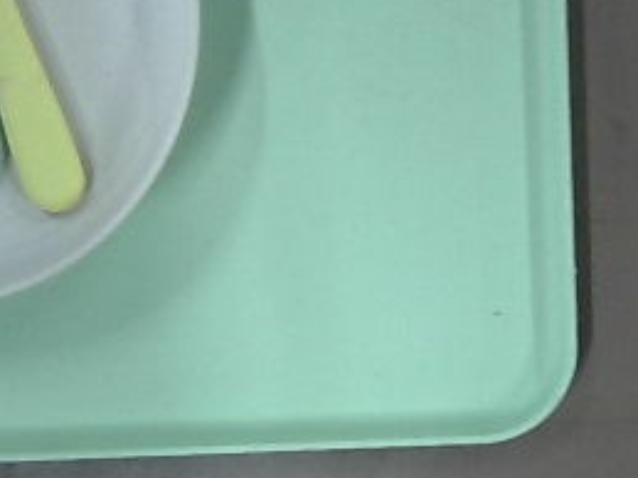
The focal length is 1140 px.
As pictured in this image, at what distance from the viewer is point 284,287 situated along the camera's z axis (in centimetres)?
41.4

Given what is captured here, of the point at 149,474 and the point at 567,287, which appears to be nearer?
the point at 567,287

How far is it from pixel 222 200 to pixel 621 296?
0.15 m

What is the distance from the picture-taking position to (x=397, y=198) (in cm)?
40.7

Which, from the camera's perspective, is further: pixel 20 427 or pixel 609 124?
pixel 20 427

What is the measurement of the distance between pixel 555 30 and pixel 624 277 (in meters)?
0.09

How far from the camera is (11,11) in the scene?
41.0 centimetres

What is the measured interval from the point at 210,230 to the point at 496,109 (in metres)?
0.11

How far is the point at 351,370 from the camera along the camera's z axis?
41.3 cm

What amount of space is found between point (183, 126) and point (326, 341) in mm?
90

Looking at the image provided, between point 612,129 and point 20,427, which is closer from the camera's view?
point 612,129

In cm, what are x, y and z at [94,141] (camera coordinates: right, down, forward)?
(-7.8, -3.4, 41.9)

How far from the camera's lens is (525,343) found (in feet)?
1.33

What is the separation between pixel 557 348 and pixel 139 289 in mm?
151

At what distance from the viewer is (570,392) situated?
1.329ft

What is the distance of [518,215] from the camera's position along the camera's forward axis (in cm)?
40.2

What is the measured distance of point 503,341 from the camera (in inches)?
15.95

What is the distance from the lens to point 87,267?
42.2cm

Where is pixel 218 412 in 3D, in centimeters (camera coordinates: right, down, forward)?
(-3.7, 6.3, 41.9)

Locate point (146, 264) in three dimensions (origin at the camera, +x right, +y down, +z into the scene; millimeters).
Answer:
(-61, 10, 419)

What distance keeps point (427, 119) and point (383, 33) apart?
0.03m
